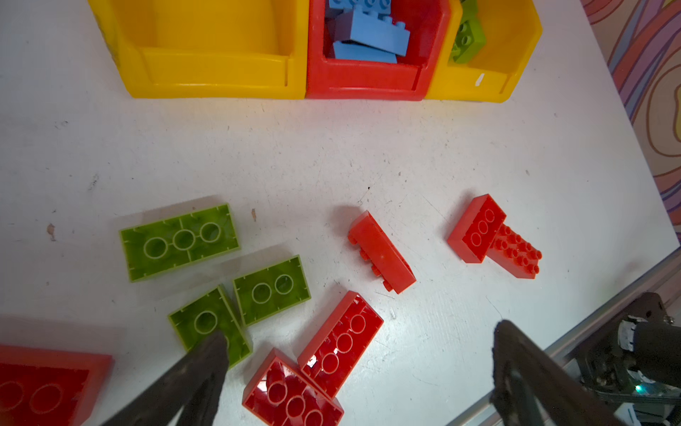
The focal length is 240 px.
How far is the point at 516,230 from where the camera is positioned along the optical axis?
0.946 ft

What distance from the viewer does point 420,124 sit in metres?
0.269

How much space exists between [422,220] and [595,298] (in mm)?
279

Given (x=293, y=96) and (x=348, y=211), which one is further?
(x=348, y=211)

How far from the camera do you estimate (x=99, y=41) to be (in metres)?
0.181

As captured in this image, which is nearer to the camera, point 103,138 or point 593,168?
point 103,138

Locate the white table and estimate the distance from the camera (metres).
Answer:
(332,147), 0.229 metres

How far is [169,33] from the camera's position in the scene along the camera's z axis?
19.6 centimetres

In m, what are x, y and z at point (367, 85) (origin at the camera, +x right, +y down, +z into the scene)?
(0.022, -0.102, 0.212)

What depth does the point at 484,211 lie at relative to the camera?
0.248 meters

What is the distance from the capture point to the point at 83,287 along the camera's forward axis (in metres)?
0.154

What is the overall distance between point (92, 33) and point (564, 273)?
0.529 m

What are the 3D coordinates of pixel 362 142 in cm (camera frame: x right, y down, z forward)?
(2.0, -6.3, 24.1)

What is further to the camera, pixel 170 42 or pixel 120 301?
pixel 170 42

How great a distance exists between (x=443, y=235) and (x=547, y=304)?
0.532ft

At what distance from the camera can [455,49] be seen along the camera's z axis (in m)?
0.274

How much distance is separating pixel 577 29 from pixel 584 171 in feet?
0.885

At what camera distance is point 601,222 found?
34.9 cm
